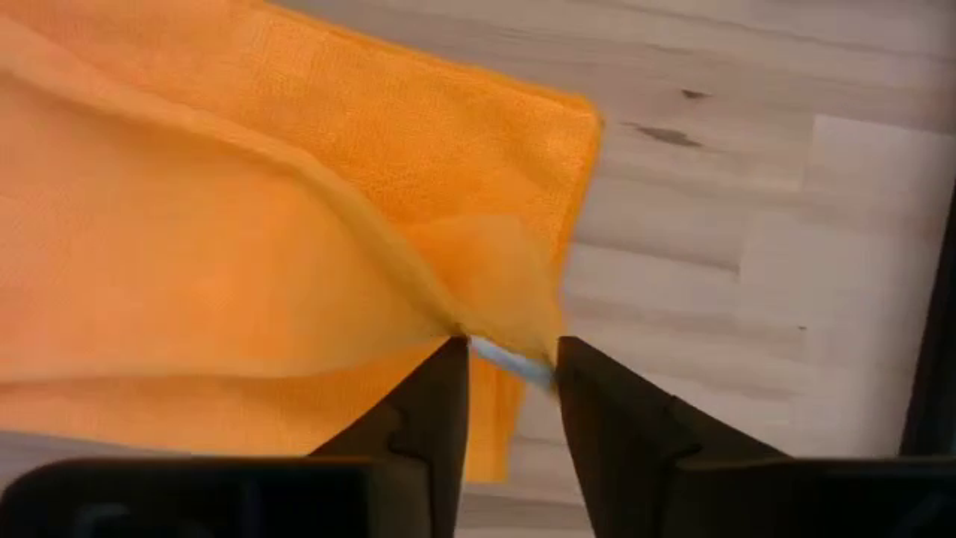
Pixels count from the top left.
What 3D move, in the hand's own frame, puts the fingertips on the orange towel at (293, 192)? left 0.078 m, up 0.021 m, forward 0.083 m
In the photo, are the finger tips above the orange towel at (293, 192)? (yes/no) no
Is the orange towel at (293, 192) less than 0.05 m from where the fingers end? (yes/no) no
